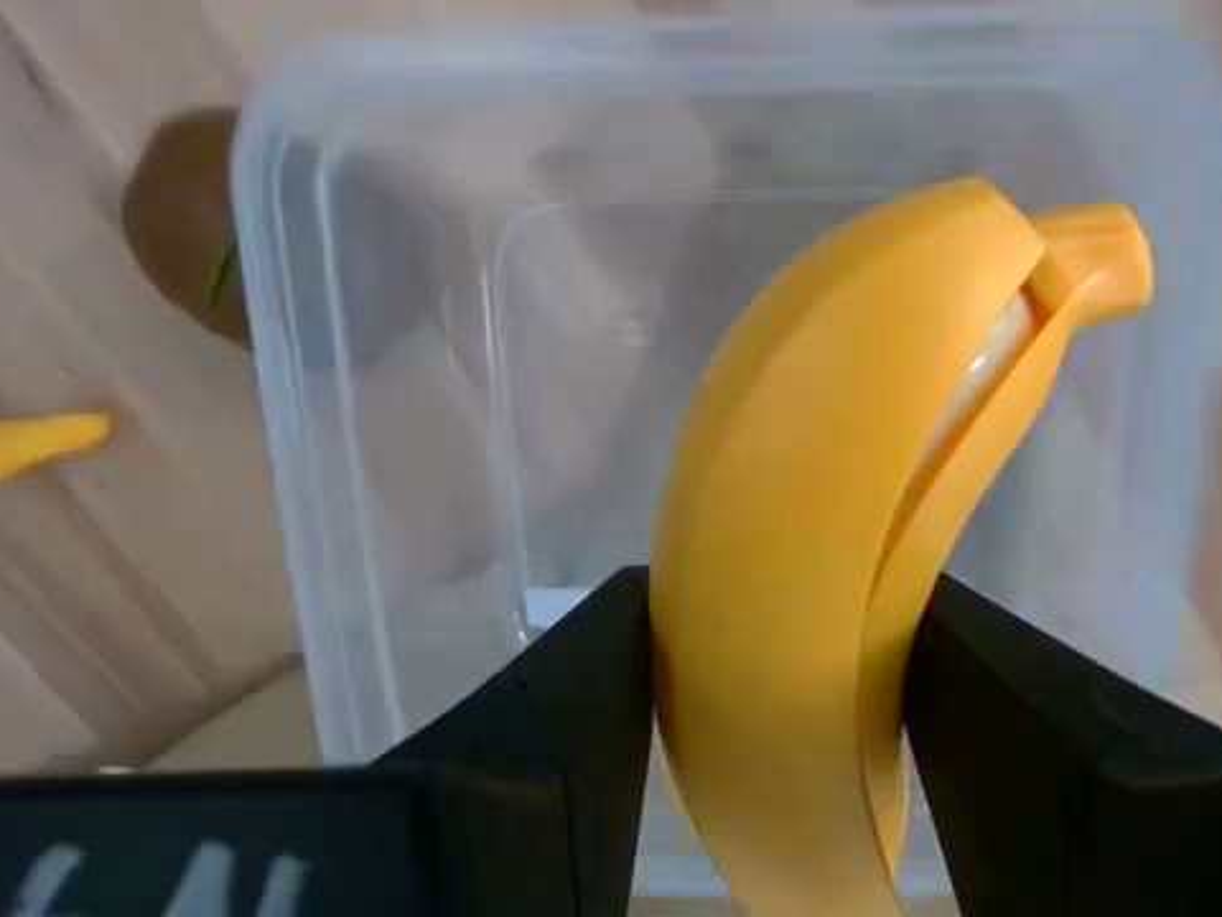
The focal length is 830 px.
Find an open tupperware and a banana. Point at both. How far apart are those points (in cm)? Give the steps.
Open tupperware: at (413, 383), depth ≈ 22.6 cm
Banana: at (856, 485), depth ≈ 7.8 cm
Difference across the image ≈ 9.7 cm
Depth difference = 22.6 − 7.8 = 14.8 cm
Total distance = √(difference across the image² + depth difference²) = √(9.7² + 14.8²) = 17.7 cm
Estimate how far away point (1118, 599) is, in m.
0.229
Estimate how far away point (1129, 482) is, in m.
0.219
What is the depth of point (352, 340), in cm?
22.3
